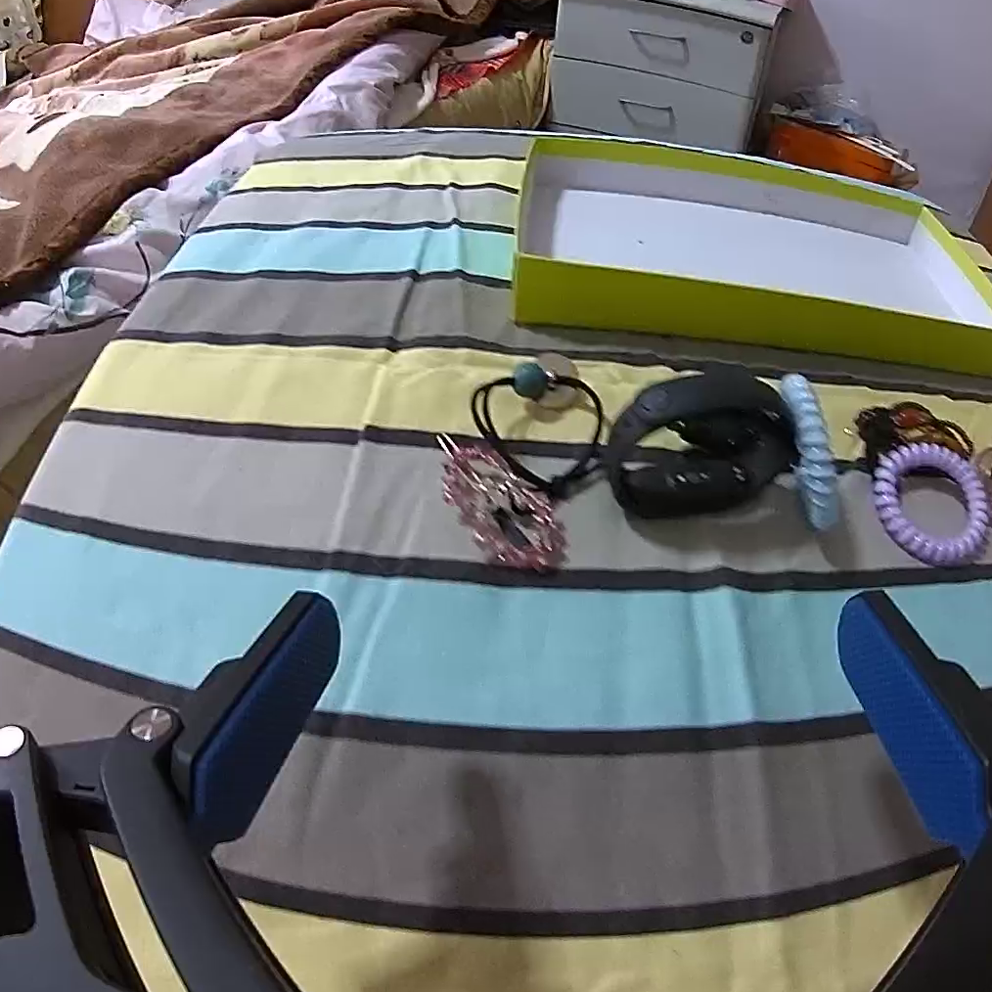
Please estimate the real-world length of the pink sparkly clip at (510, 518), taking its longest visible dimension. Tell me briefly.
Roughly 51mm at its longest.
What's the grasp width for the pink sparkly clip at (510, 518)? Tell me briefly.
Probably around 23mm.
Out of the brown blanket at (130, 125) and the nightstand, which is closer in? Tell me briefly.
Going with the brown blanket.
